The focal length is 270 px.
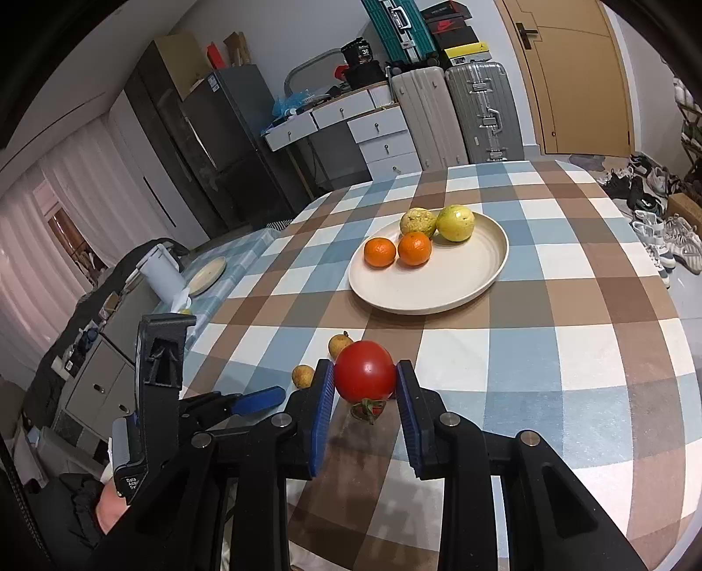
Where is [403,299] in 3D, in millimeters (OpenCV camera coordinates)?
(46, -4, 307)

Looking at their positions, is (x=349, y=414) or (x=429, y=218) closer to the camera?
(x=349, y=414)

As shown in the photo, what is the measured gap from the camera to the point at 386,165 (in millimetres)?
1662

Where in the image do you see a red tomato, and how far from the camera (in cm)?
[365, 371], 11.8 cm

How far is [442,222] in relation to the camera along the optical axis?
32.3 centimetres

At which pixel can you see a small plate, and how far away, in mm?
[206,275], 886 mm

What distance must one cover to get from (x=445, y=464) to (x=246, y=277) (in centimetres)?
56.0

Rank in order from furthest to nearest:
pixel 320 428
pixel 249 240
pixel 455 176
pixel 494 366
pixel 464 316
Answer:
1. pixel 249 240
2. pixel 455 176
3. pixel 464 316
4. pixel 494 366
5. pixel 320 428

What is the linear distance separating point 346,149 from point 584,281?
2.341 metres

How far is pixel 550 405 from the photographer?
0.541 ft

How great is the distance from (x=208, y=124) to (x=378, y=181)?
2.055 m

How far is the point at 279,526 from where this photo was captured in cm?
4.2

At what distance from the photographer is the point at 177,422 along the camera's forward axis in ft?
0.314

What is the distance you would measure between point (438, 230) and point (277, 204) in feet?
6.938

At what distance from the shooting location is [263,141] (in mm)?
1743

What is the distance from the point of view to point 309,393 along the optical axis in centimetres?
9.4

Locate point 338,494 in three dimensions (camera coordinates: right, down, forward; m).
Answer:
(-0.020, 0.155, 0.178)

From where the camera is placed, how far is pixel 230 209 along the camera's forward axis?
2.348 meters

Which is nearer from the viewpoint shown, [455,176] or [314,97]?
[455,176]

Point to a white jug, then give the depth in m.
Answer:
(160, 275), 0.906 m
